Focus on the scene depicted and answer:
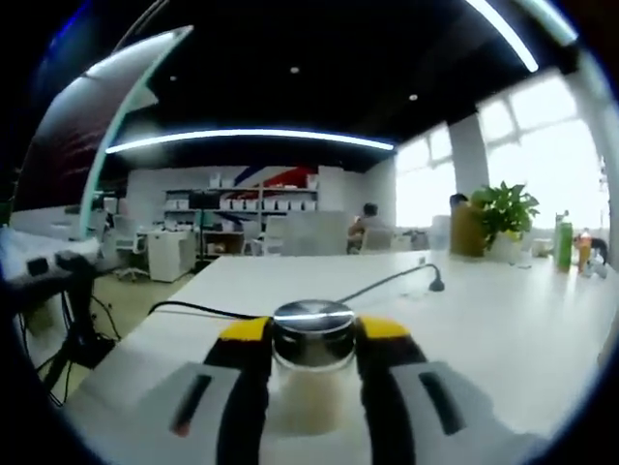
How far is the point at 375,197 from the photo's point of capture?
5.097 m

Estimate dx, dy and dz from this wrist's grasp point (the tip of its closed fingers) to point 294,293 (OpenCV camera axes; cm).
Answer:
(-4.0, 7.7, 27.1)

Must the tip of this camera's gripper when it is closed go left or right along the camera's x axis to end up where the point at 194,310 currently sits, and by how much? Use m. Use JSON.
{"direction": "left", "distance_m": 0.189}

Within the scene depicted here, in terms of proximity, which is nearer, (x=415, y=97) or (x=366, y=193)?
(x=415, y=97)

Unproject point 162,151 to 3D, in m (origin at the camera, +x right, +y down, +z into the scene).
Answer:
(-3.829, -1.965, 3.720)

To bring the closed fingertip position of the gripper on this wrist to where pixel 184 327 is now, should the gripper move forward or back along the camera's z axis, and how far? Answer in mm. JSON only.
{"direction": "forward", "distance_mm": 78}

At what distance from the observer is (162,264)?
7.690ft

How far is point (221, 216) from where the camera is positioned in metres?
4.668

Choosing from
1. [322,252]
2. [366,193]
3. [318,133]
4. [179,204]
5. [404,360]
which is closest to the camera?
[404,360]

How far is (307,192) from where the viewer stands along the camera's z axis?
5.060m

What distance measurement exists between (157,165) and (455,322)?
20.131 feet

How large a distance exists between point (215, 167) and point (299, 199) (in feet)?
7.852

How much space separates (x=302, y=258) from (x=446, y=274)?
1.888 ft

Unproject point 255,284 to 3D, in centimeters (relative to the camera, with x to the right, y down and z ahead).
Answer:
(-13.9, 12.7, 44.8)

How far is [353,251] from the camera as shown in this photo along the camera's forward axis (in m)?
2.824

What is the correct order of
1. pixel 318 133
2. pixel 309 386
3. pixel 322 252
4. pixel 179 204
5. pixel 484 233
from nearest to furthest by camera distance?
pixel 309 386
pixel 484 233
pixel 322 252
pixel 318 133
pixel 179 204

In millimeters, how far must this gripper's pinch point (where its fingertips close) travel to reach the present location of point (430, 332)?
192

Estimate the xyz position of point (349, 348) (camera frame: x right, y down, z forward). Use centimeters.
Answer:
(1.9, 6.4, 9.5)

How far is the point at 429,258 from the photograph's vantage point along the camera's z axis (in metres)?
0.804

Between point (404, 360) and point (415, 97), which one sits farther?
point (415, 97)

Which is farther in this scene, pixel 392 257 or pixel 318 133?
pixel 318 133

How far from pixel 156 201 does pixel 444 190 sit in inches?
253.67

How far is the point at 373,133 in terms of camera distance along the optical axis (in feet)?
11.985

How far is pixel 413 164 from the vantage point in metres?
3.602

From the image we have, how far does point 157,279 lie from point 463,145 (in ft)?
16.580

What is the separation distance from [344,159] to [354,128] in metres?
1.795

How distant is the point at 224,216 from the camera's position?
15.411 ft
